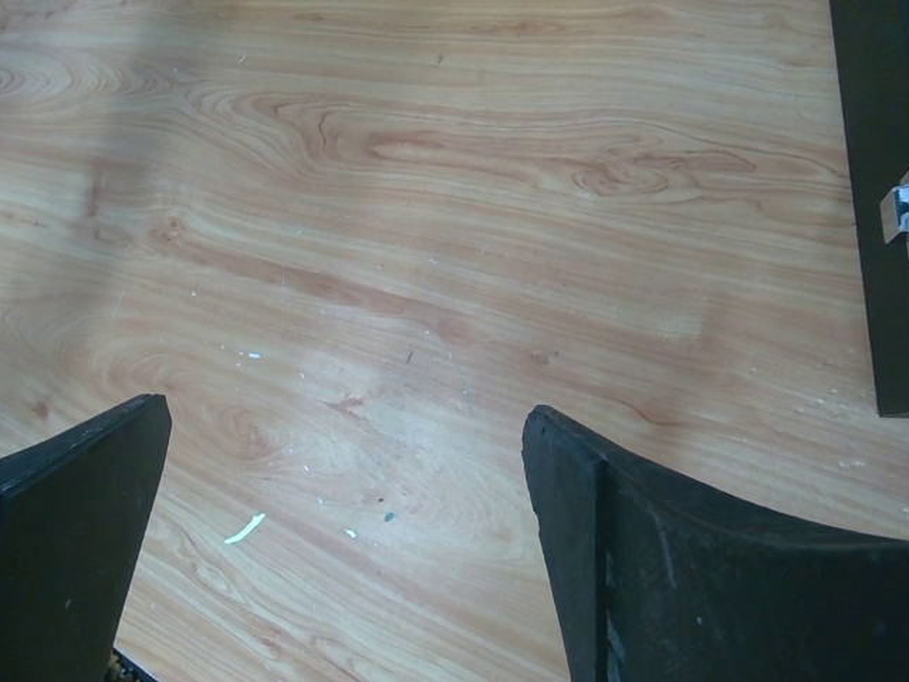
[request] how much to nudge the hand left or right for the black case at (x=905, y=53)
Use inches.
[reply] Roughly 7.5 inches to the right.
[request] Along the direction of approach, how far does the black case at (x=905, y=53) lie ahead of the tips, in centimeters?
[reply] Estimated 12.7 centimeters.
